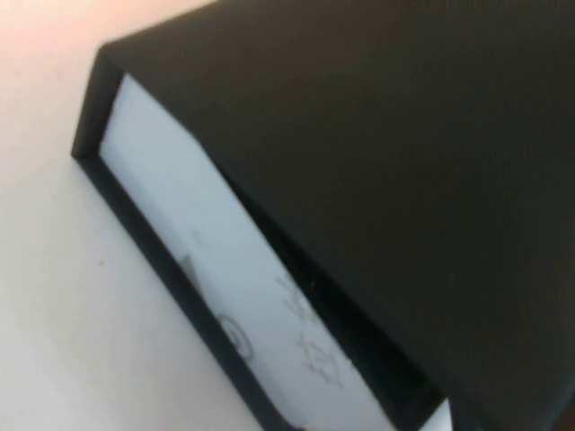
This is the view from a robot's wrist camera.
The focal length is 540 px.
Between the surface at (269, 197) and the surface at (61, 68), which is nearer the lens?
surface at (269, 197)

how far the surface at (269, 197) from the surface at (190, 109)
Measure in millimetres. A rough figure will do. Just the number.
15

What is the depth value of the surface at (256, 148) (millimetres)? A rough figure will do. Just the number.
69

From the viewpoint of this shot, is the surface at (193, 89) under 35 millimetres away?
no

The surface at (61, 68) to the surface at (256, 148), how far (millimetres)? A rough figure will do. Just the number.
49

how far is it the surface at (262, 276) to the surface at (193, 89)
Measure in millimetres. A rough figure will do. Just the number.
26

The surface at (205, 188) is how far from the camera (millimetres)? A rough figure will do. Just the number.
72

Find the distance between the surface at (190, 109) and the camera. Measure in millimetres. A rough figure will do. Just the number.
68

